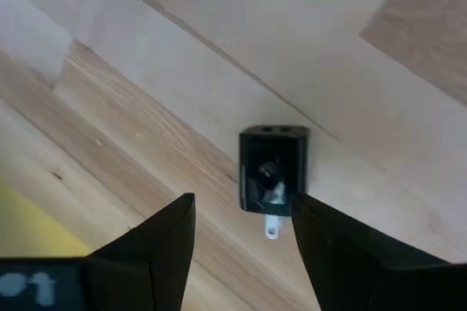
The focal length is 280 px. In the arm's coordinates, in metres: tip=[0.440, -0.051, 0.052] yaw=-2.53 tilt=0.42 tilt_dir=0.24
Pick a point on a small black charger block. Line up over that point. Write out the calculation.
Small black charger block: pixel (274, 145)
Going straight down, the gripper lands at: (261, 189)
Error right in the image: about 0.005 m
Error up in the image: about 0.021 m
Image right, in the arm's axes = (cos(yaw), sin(yaw)) = (cos(-2.53), sin(-2.53)) = (-0.819, -0.574)
Image up, in the arm's axes = (-sin(yaw), cos(yaw)) = (0.574, -0.819)
Move = error right * image right + error up * image up = 0.005 * (-0.819, -0.574) + 0.021 * (0.574, -0.819) = (0.008, -0.020) m
Goal = tip + move = (0.440, -0.051) + (0.008, -0.020) = (0.448, -0.071) m
Distance to move = sqrt(0.008^2 + (-0.020)^2) = 0.022 m
Already lined up (within 0.02 m)? 0.022 >= 0.02, so no
